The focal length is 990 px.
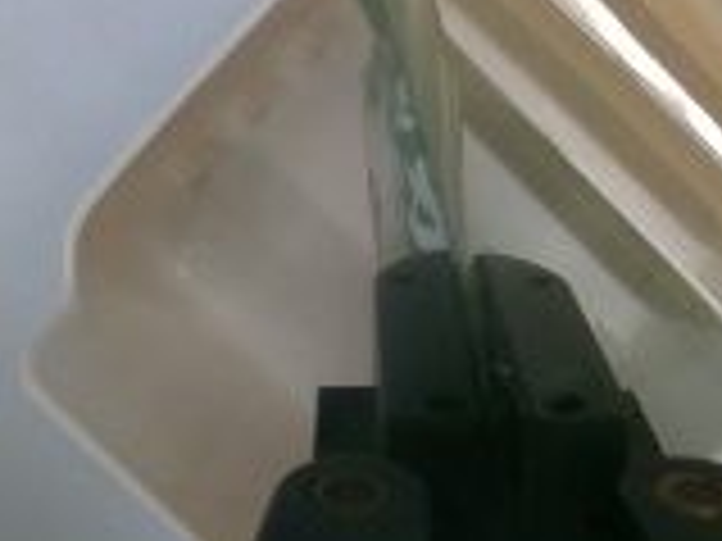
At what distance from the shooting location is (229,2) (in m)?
0.287

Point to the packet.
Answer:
(392,75)

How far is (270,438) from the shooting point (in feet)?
0.958

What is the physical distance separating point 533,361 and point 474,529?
17mm

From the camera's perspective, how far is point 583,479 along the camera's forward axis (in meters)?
0.082

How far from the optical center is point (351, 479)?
0.252 ft

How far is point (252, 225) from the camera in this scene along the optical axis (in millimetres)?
295

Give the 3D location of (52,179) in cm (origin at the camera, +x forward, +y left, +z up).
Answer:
(30.1, 9.3, 2.8)

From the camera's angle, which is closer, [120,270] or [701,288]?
[701,288]

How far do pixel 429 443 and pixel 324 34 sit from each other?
0.705 feet

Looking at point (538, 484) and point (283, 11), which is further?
point (283, 11)

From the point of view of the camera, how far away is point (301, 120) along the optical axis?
288 mm

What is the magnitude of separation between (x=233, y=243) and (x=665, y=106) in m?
0.130

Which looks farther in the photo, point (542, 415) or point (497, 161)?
point (497, 161)

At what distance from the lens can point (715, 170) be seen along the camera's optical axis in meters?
0.271

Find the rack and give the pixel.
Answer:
(143, 297)

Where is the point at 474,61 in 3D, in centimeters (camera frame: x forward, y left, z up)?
(27.9, -3.2, 5.9)

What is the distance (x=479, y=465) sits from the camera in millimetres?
84
